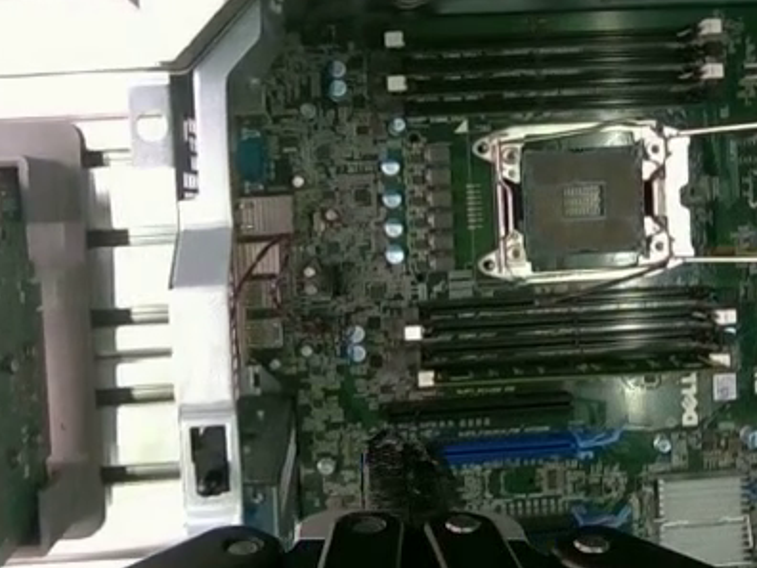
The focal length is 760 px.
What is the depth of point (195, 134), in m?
0.223
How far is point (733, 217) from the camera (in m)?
0.364
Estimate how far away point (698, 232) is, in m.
0.362
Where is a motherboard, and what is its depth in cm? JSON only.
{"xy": [551, 249], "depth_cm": 36.1}
